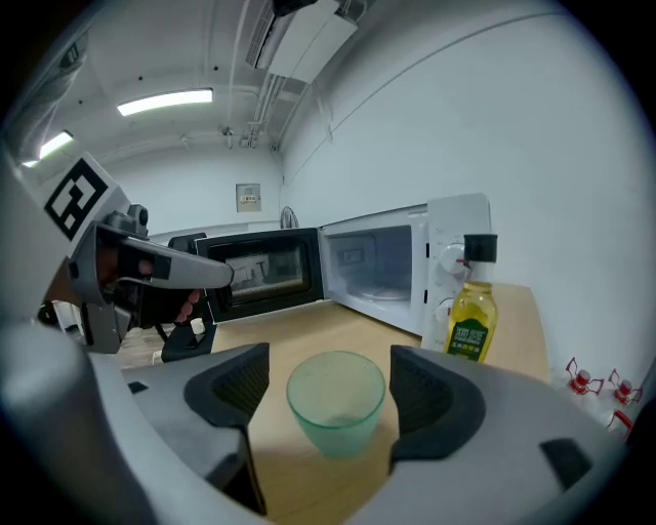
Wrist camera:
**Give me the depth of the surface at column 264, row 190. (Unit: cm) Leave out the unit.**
269.4

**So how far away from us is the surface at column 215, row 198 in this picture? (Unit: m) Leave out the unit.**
2.306

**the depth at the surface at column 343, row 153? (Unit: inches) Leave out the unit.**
49.0

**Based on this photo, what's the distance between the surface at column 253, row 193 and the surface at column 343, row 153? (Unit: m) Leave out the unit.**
2.088

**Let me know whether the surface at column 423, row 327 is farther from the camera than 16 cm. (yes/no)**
Yes.

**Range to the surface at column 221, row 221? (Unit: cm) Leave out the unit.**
242.0

